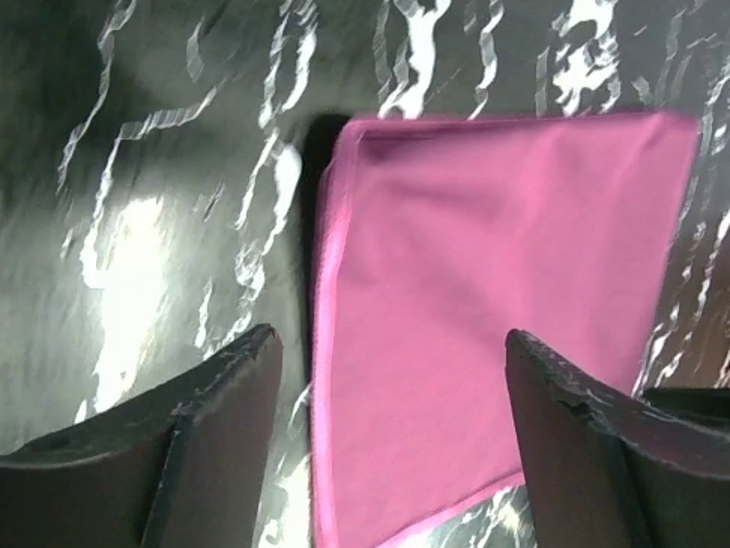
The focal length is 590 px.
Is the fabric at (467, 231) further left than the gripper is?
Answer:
no
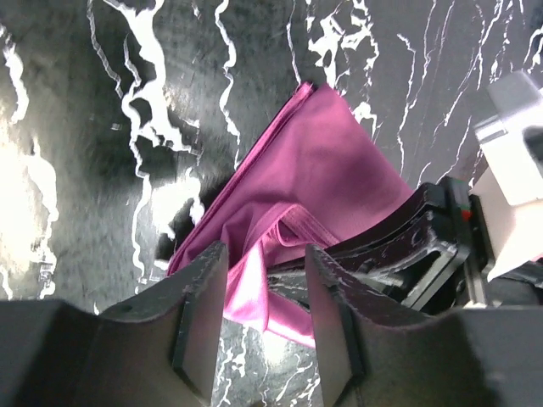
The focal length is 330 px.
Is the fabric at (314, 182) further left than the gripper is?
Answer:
no
